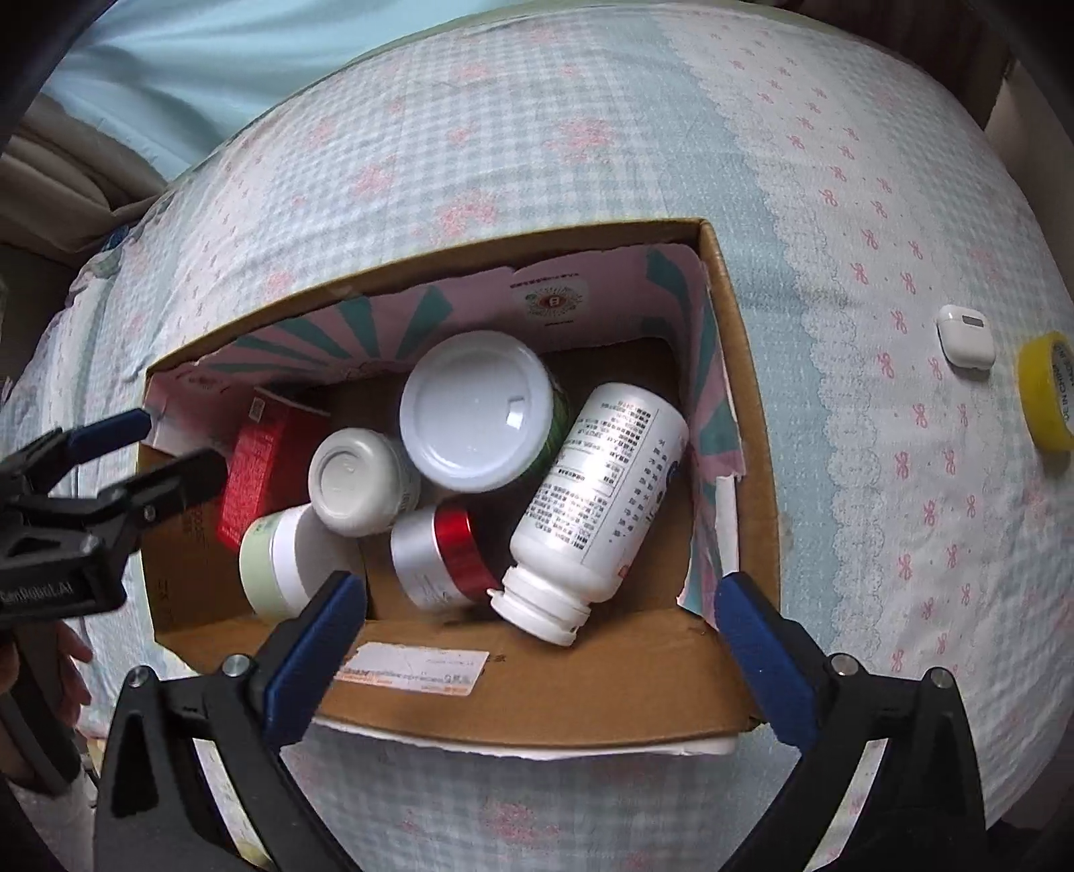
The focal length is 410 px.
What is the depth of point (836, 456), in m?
0.18
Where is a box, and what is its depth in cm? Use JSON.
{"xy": [646, 673], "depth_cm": 13.2}
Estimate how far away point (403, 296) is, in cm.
14.3
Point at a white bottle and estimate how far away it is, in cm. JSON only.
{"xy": [579, 534], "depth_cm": 15.6}
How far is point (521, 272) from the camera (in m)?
0.13
